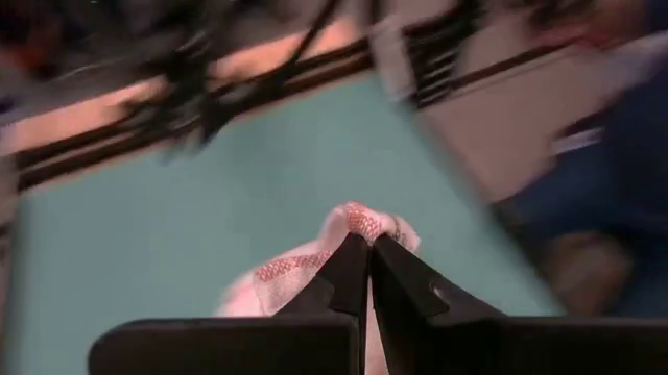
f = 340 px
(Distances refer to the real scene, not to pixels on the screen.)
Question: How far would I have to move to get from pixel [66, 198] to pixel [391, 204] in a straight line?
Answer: Approximately 56.6 cm.

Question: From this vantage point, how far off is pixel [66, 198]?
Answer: Pixel [66, 198] sits about 58.4 cm away.

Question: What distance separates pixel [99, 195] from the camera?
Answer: It's roughly 58.7 cm from the lens.

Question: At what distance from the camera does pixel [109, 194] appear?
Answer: It's about 58.8 cm away.

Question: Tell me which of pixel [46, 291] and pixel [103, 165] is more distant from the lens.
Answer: Pixel [103, 165] is farther.

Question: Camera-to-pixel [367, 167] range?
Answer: The camera is 60.3 cm from pixel [367, 167].

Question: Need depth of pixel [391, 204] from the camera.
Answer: I'd estimate 56.4 cm.

